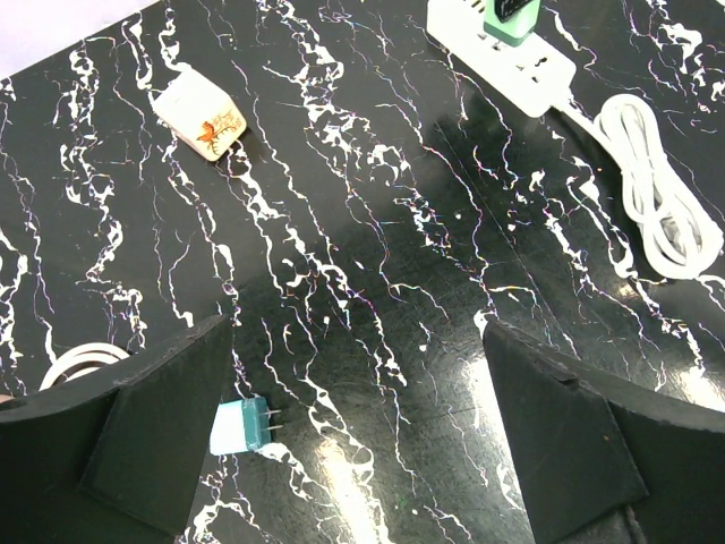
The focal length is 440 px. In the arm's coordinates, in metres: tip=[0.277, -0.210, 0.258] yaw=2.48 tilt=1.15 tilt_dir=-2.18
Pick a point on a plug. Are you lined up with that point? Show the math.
Plug: pixel (506, 20)
Going straight down, the gripper lands at: (394, 375)
Gap right in the picture ~ 0.103 m
Gap up in the picture ~ 0.288 m
Picture right, in the arm's axes = (cos(yaw), sin(yaw)) = (cos(2.48), sin(2.48)) = (-0.789, 0.614)
Picture up, in the arm's axes = (-sin(yaw), cos(yaw)) = (-0.614, -0.789)
Move = gap right * picture right + gap up * picture up = 0.103 * (-0.789, 0.614) + 0.288 * (-0.614, -0.789) = (-0.258, -0.164) m
New position = tip + move = (0.277, -0.210) + (-0.258, -0.164) = (0.019, -0.374) m
Distance to move = sqrt((-0.258)**2 + (-0.164)**2) = 0.306 m
Lined up (within 0.02 m)? 0.306 >= 0.02, so no
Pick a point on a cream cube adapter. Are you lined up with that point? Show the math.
Cream cube adapter: pixel (201, 113)
Going straight down, the gripper lands at: (394, 375)
Gap right in the picture ~ -0.175 m
Gap up in the picture ~ 0.234 m
Picture right, in the arm's axes = (cos(yaw), sin(yaw)) = (cos(2.48), sin(2.48)) = (-0.789, 0.614)
Picture up, in the arm's axes = (-sin(yaw), cos(yaw)) = (-0.614, -0.789)
Move = gap right * picture right + gap up * picture up = -0.175 * (-0.789, 0.614) + 0.234 * (-0.614, -0.789) = (-0.006, -0.292) m
New position = tip + move = (0.277, -0.210) + (-0.006, -0.292) = (0.271, -0.502) m
Distance to move = sqrt((-0.006)**2 + (-0.292)**2) = 0.292 m
Lined up (within 0.02 m)? 0.292 >= 0.02, so no
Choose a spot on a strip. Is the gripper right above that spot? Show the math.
Strip: pixel (515, 68)
Going straight down, the gripper lands at: (394, 375)
Gap right in the picture ~ 0.118 m
Gap up in the picture ~ 0.276 m
Picture right, in the arm's axes = (cos(yaw), sin(yaw)) = (cos(2.48), sin(2.48)) = (-0.789, 0.614)
Picture up, in the arm's axes = (-sin(yaw), cos(yaw)) = (-0.614, -0.789)
Move = gap right * picture right + gap up * picture up = 0.118 * (-0.789, 0.614) + 0.276 * (-0.614, -0.789) = (-0.263, -0.145) m
New position = tip + move = (0.277, -0.210) + (-0.263, -0.145) = (0.014, -0.355) m
Distance to move = sqrt((-0.263)**2 + (-0.145)**2) = 0.300 m
Lined up (within 0.02 m)? 0.300 >= 0.02, so no
